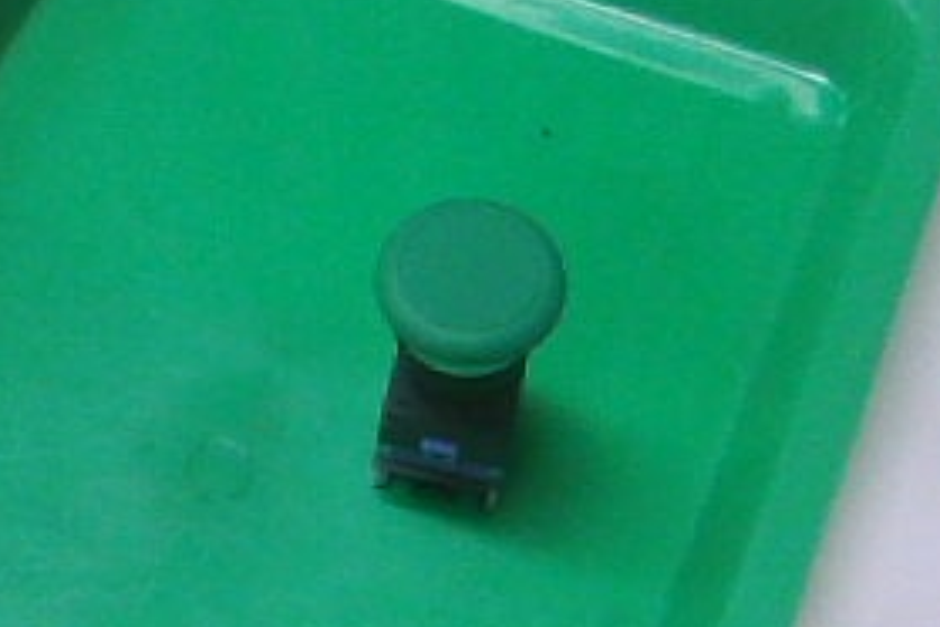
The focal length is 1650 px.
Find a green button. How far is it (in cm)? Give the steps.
Location: (473, 278)
Edges: (405, 348), (533, 219)
Apparent size = √((533 - 405)² + (348 - 219)²) = 182 px
True size ≈ 3.8 cm
Distance = focal length × true size / apparent size = 1650 × 3.8 / 182 = 34.5 cm
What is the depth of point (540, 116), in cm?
44.1
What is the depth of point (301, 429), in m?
0.40
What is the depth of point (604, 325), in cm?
41.0
